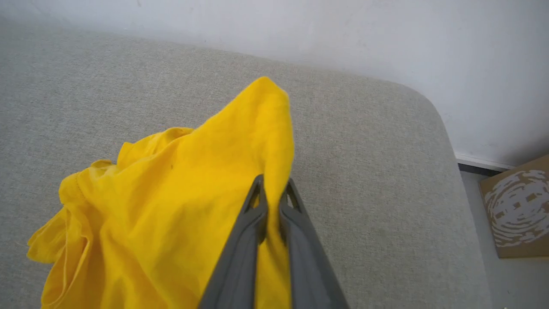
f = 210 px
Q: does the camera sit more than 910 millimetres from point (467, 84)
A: no
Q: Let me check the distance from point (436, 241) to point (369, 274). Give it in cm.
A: roughly 9.4 centimetres
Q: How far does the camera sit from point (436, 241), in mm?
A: roughly 224 millimetres
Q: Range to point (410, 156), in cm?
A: roughly 27.4 centimetres
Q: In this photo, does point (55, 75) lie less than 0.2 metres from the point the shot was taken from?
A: no
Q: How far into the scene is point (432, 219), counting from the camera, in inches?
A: roughly 9.3 inches
